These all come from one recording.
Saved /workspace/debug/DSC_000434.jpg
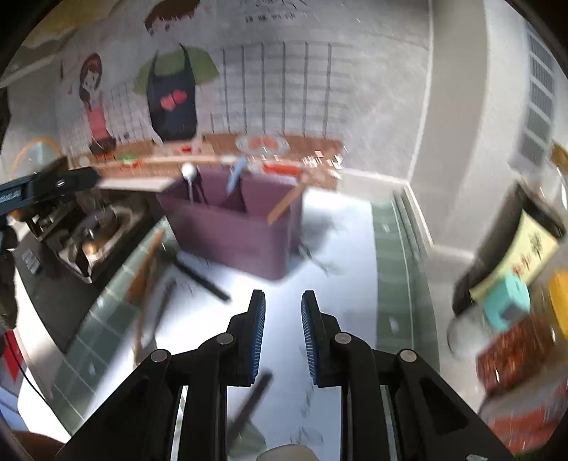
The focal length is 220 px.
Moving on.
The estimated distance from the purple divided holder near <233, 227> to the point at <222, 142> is 31 cm.
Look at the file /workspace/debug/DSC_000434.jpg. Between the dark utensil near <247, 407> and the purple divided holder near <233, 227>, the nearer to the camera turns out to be the dark utensil.
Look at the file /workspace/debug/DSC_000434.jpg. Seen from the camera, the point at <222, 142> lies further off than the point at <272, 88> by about 10 cm.
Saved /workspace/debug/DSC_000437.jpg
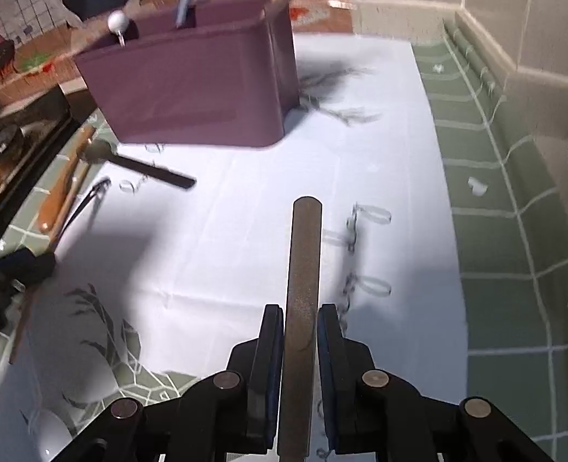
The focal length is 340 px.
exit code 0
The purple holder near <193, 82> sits 22 cm from the camera.
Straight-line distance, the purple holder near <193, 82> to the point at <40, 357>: 22 cm.
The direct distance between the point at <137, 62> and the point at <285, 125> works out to 13 cm.
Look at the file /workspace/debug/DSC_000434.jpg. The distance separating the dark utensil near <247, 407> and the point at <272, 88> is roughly 49 cm.
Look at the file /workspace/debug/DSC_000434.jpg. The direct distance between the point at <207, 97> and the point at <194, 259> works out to 34 cm.
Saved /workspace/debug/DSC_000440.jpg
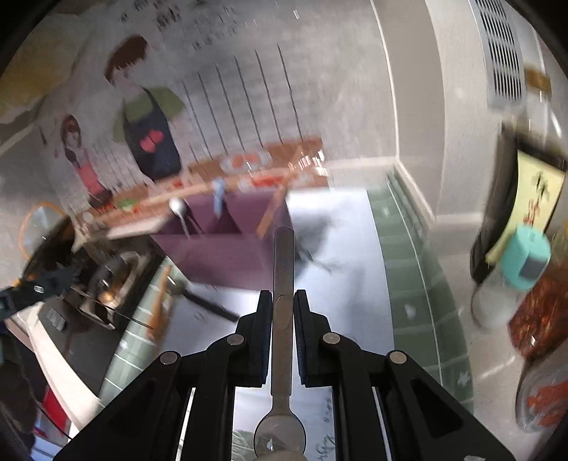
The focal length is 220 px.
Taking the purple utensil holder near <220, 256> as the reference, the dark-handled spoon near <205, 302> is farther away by 5 cm.
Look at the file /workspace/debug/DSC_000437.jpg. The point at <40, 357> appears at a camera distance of 17 cm.
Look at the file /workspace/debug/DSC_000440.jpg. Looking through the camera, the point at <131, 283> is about 36 cm away.
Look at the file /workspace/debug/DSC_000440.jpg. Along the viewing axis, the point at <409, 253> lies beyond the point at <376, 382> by 21 cm.
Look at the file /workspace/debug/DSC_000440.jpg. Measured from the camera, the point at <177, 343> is 25 cm away.
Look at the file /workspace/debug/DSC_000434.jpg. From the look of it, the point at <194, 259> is 31 cm from the camera.
